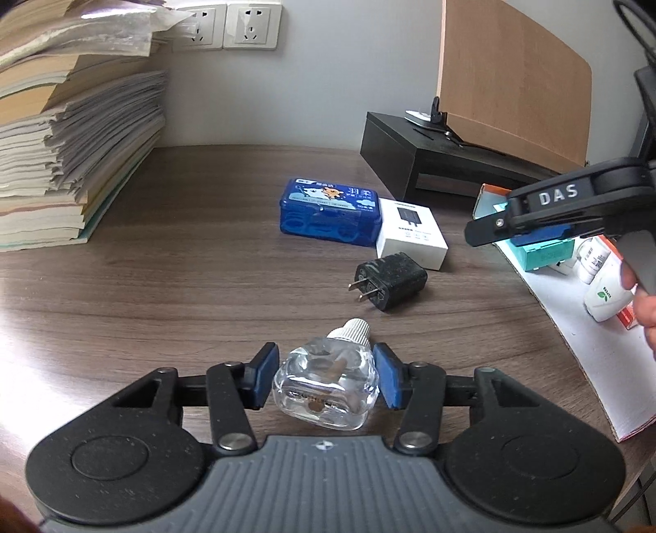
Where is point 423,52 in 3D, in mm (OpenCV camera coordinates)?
(166, -387, 395)

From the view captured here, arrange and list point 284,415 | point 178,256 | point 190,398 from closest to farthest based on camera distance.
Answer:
point 190,398, point 284,415, point 178,256

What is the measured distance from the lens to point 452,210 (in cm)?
36.8

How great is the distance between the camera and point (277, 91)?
41.6 cm

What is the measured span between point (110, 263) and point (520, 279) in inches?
15.33

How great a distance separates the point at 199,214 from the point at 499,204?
0.350 m

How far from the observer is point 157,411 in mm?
68

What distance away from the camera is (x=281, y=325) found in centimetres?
19.4

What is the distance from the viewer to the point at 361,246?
274mm

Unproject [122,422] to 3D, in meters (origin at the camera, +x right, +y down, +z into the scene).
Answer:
(-0.051, 0.035, 0.058)

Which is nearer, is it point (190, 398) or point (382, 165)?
point (190, 398)

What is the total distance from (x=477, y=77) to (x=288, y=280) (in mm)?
389

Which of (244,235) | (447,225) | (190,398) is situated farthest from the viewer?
(447,225)

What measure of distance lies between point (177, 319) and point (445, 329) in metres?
0.187

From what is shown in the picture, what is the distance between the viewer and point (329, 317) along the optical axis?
0.205 m

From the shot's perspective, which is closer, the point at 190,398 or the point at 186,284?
the point at 190,398

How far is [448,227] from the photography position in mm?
330

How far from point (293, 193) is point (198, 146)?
279mm

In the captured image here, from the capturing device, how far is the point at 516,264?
0.293m

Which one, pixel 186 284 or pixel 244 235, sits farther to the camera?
pixel 244 235

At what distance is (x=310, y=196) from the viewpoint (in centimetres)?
26.4

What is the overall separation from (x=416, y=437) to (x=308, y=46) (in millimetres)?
509

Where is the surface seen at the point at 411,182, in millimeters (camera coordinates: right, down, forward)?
(98, -112, 329)
